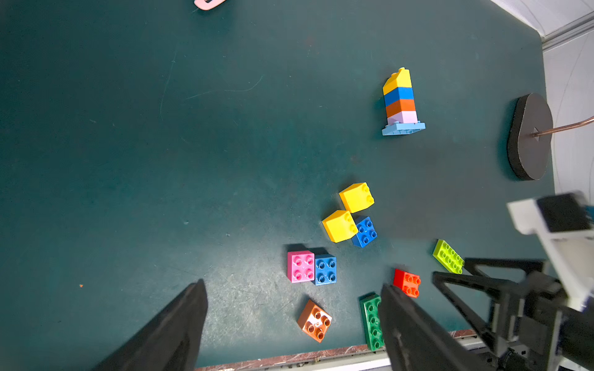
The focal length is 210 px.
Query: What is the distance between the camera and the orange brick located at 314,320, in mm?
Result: about 264 mm
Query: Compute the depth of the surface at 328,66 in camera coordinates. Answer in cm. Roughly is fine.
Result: about 32 cm
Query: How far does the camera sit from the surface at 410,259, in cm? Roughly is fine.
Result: about 34 cm
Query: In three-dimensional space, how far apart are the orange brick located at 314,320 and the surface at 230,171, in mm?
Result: about 207 mm
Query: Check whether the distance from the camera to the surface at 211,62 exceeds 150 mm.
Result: yes
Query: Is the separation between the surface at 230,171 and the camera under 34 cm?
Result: yes
